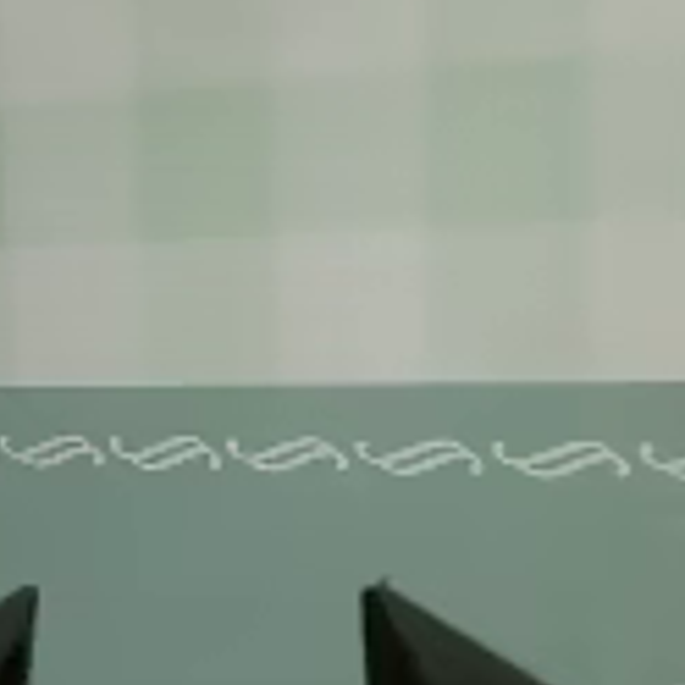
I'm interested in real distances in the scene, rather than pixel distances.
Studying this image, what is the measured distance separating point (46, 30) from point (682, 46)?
169mm

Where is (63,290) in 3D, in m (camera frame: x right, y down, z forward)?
(-0.081, -0.015, 0.361)

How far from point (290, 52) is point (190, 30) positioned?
0.095 feet

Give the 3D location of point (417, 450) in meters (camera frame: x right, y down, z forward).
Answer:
(0.020, 0.029, 0.339)

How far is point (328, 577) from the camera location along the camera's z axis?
0.348 m

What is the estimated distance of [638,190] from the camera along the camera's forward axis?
1.052 feet

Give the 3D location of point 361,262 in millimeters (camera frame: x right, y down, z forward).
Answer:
(5, -21, 339)

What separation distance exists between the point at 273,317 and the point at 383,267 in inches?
1.31

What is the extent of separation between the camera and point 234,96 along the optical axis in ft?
1.126

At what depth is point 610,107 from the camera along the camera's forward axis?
0.320 meters

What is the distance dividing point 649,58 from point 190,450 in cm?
15.7

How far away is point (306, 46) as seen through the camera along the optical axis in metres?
0.337

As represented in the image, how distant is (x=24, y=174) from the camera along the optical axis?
360mm

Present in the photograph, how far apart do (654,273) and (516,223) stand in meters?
0.035

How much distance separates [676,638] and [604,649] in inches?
0.69

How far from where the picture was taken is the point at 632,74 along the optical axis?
319 millimetres

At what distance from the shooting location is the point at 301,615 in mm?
351

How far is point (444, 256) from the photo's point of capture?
33.3cm
